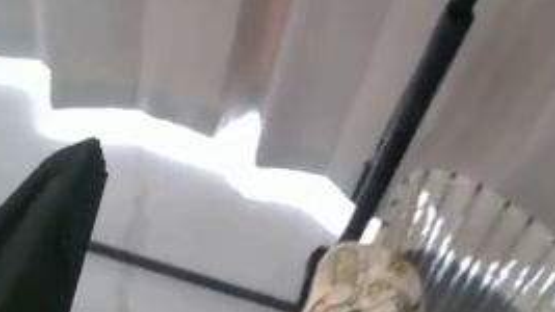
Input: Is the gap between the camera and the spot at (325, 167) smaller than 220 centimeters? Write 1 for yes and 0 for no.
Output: 1
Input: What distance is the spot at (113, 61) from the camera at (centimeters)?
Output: 115.6 centimeters
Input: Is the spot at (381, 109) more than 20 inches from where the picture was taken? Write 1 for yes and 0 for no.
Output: 1
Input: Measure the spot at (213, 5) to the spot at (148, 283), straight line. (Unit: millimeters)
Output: 479 millimeters
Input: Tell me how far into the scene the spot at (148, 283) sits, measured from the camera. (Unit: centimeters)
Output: 114.5 centimeters
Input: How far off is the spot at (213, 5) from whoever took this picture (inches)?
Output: 40.1 inches
